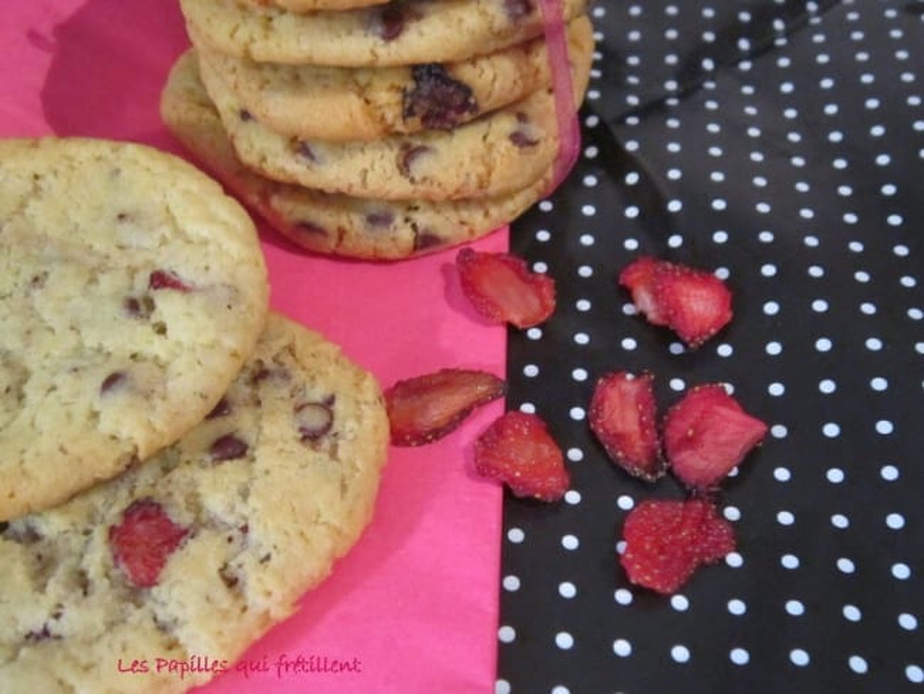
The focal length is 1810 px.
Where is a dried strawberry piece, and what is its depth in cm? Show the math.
Location: (437, 403)
Edges: (390, 423), (501, 378)
Size in pixels = sqrt((501 - 390)**2 + (423 - 378)**2) = 120 px
Physical size ~ 2.1 cm
Distance from the camera = focal length * physical size / size in pixels = 1810 * 2.1 / 120 = 31.7 cm
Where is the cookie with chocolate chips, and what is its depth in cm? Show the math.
Location: (331, 209)
Edges: (161, 113), (476, 238)
Size in pixels = sqrt((476 - 161)**2 + (238 - 113)**2) = 339 px
Physical size ~ 6.3 cm
Distance from the camera = focal length * physical size / size in pixels = 1810 * 6.3 / 339 = 33.6 cm
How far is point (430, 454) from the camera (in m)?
0.312
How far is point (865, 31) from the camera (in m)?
0.392
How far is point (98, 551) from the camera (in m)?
0.280
